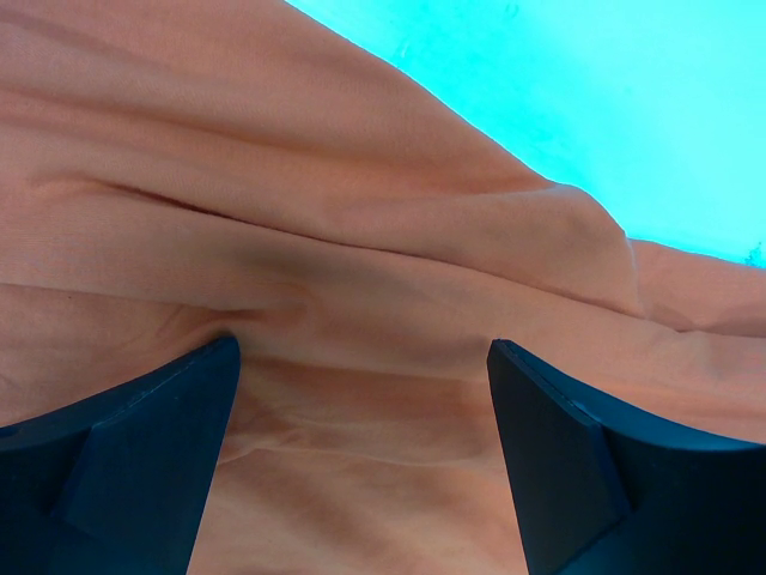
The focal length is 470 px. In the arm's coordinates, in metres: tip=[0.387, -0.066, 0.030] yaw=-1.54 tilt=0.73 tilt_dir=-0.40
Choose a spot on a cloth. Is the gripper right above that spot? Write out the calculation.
Cloth: at (219, 170)
Spot straight below the gripper: (357, 344)
Error right in the image ≈ -0.038 m
Error up in the image ≈ 0.054 m
Image right, in the arm's axes = (cos(yaw), sin(yaw)) = (cos(-1.54), sin(-1.54)) = (0.031, -1.000)
Image up, in the arm's axes = (-sin(yaw), cos(yaw)) = (1.000, 0.031)
Move = error right × image right + error up × image up = -0.038 × (0.031, -1.000) + 0.054 × (1.000, 0.031) = (0.053, 0.040) m
New position = tip + move = (0.387, -0.066) + (0.053, 0.040) = (0.440, -0.026) m
Length of the move = √(0.053² + 0.040²) = 0.066 m
Lined up (within 0.02 m)? 0.066 ≥ 0.02, so no
